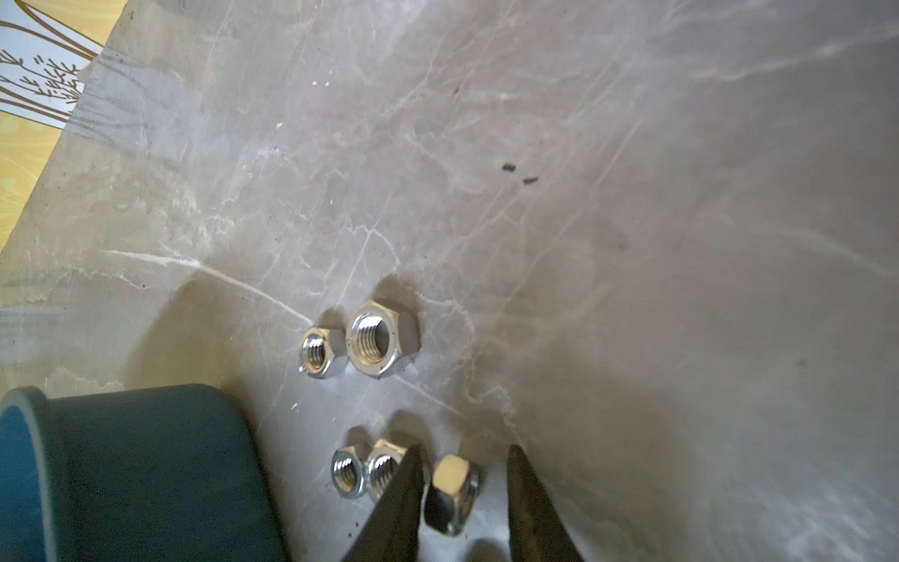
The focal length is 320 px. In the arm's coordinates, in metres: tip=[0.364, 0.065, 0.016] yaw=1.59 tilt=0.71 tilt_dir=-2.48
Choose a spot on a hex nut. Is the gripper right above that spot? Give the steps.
Hex nut: at (455, 490)
Where the gripper would land: (460, 462)
Gap right in the image ≈ 0.002 m
Gap up in the image ≈ -0.005 m
Image right, in the arm's axes = (cos(yaw), sin(yaw)) = (cos(1.59), sin(1.59)) = (-0.019, 1.000)
Image up, in the arm's axes = (-sin(yaw), cos(yaw)) = (-1.000, -0.019)
Move = gap right × image right + gap up × image up = 0.002 × (-0.019, 1.000) + (-0.005) × (-1.000, -0.019) = (0.005, 0.002) m
Goal = tip + move = (0.364, 0.065) + (0.005, 0.002) = (0.369, 0.067) m
Distance to move = √(0.005² + 0.002²) = 0.005 m
Lined up (within 0.02 m)? 0.005 < 0.02, so yes
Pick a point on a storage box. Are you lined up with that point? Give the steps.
Storage box: at (146, 462)
Where the gripper would land: (460, 462)
Gap right in the image ≈ -0.112 m
Gap up in the image ≈ -0.010 m
Image right, in the arm's axes = (cos(yaw), sin(yaw)) = (cos(1.59), sin(1.59)) = (-0.019, 1.000)
Image up, in the arm's axes = (-sin(yaw), cos(yaw)) = (-1.000, -0.019)
Move = gap right × image right + gap up × image up = -0.112 × (-0.019, 1.000) + (-0.010) × (-1.000, -0.019) = (0.012, -0.112) m
Goal = tip + move = (0.364, 0.065) + (0.012, -0.112) = (0.376, -0.047) m
Distance to move = √(0.012² + (-0.112)²) = 0.113 m
Lined up (within 0.02 m)? 0.113 ≥ 0.02, so no
